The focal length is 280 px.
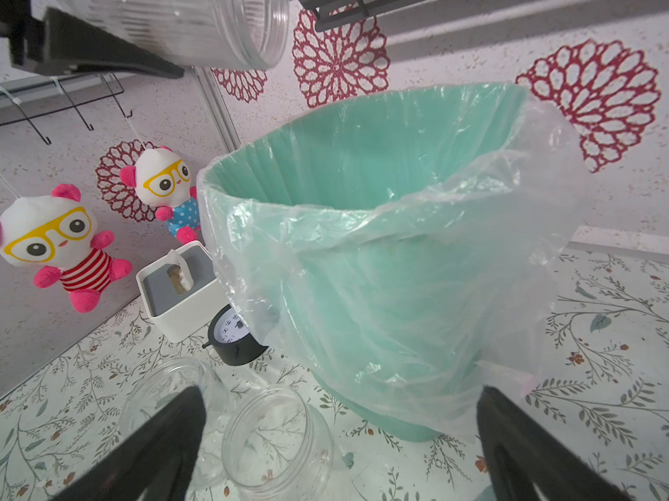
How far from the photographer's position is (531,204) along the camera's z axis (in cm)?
11.9

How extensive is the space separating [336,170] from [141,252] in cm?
57.6

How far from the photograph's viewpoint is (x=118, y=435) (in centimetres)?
37.0

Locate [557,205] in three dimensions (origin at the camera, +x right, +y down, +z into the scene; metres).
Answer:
(0.105, -0.020, 0.128)

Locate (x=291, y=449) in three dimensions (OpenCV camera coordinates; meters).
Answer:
(-0.046, 0.198, 0.306)

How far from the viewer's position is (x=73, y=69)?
6.05 inches

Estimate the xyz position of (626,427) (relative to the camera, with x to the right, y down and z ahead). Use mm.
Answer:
(263, 148, 248)

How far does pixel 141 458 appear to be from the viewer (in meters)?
0.07

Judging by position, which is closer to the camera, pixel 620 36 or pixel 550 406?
pixel 550 406

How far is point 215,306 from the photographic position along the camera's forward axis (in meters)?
0.48

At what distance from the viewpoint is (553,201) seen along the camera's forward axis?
0.13 m

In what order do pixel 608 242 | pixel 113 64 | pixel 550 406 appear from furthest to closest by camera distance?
pixel 608 242
pixel 550 406
pixel 113 64

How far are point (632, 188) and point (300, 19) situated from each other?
58.5cm

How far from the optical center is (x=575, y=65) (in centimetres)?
34.5

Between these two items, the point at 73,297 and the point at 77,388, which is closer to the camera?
the point at 77,388

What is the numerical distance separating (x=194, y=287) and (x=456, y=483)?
43.7cm

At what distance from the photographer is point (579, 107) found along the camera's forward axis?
1.196 feet

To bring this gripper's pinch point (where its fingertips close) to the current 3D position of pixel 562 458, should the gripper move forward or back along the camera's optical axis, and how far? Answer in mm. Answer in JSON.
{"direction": "back", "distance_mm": 31}

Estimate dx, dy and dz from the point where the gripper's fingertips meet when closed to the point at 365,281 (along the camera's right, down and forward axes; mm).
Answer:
(12, -35, 39)

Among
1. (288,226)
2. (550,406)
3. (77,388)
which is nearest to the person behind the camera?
(288,226)

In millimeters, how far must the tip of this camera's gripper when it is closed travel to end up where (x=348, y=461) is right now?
239

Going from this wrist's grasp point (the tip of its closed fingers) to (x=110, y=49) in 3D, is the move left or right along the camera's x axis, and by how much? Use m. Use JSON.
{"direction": "left", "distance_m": 0.128}

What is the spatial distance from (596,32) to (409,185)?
0.29m

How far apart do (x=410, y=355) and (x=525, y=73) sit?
1.368 ft

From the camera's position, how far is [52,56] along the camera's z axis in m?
0.14

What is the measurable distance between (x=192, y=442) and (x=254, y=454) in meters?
0.27

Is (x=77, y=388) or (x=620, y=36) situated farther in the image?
(x=77, y=388)
